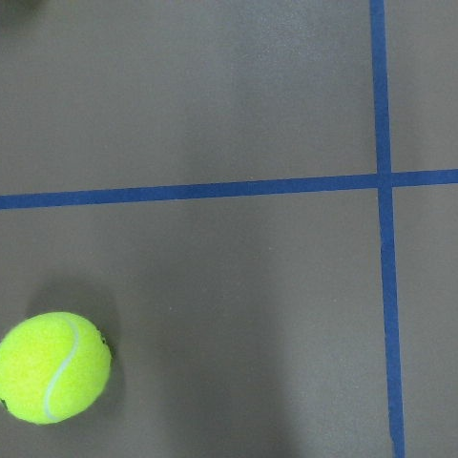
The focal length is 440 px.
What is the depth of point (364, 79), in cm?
31.3
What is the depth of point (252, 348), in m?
0.32
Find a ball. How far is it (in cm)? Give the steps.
Pixel: (49, 372)
Opposite edges: (26, 320), (73, 415)
Size in the image = sqrt((73 - 26)^2 + (415 - 320)^2) = 106 px
Physical size: about 6.7 cm
Distance from the camera = focal length * physical size / size in the image = 440 * 6.7 / 106 = 27.8 cm
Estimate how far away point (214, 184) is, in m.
0.32
